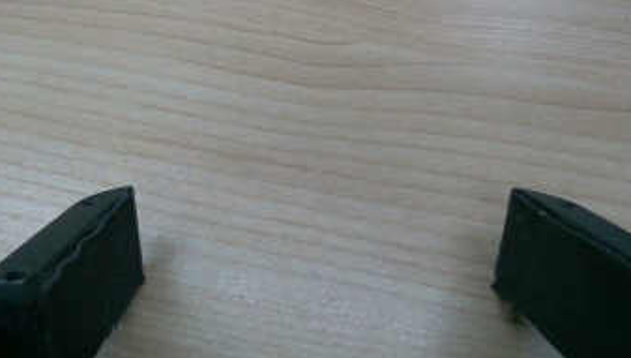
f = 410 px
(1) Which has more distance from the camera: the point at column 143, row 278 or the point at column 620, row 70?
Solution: the point at column 620, row 70
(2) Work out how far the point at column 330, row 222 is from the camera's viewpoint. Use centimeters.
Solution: about 10.4 centimetres
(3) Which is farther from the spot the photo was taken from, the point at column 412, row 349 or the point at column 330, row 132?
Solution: the point at column 330, row 132
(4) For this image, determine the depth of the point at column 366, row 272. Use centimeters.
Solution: about 9.8 centimetres
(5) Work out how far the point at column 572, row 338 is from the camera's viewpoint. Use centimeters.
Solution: about 7.0 centimetres
